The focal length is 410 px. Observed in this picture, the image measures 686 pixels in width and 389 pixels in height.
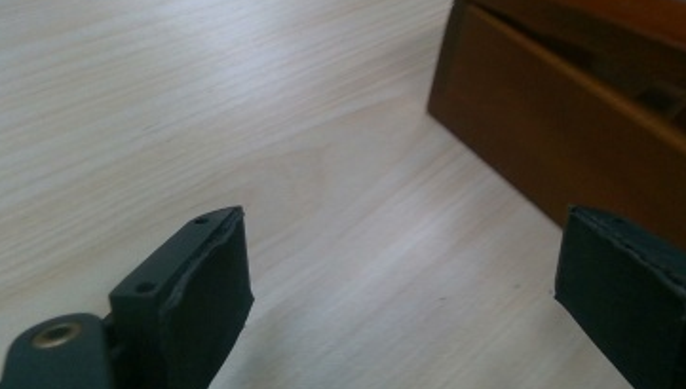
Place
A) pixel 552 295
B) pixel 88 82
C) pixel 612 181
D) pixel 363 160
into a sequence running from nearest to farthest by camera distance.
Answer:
pixel 612 181
pixel 552 295
pixel 363 160
pixel 88 82

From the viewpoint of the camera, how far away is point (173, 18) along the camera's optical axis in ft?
0.684

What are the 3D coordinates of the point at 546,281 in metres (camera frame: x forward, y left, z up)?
(0.133, -0.068, -0.029)

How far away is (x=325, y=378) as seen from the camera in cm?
11.7

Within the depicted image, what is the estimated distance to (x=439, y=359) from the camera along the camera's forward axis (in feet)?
0.392

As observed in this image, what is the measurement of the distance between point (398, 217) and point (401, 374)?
0.053 metres

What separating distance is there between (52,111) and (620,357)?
0.205 m

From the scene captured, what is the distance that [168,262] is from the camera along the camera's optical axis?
0.234ft

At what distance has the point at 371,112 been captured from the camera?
6.89 inches

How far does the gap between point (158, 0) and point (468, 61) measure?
6.46 inches

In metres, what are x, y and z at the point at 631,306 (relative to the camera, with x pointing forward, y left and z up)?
(0.068, -0.050, -0.019)

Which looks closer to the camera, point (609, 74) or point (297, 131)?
point (609, 74)

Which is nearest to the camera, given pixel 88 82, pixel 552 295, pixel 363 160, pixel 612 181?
pixel 612 181

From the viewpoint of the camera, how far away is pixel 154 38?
199 mm

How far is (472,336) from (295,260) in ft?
0.199

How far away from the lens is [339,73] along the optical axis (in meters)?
0.189

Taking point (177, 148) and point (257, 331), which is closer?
point (257, 331)

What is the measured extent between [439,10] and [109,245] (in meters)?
0.191

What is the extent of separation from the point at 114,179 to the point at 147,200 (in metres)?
0.016

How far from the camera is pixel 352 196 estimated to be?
5.96 inches

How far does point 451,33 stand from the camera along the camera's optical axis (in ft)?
0.475

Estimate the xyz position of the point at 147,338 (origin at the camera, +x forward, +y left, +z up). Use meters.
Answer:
(0.063, 0.029, -0.022)

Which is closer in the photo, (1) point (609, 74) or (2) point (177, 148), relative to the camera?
(1) point (609, 74)
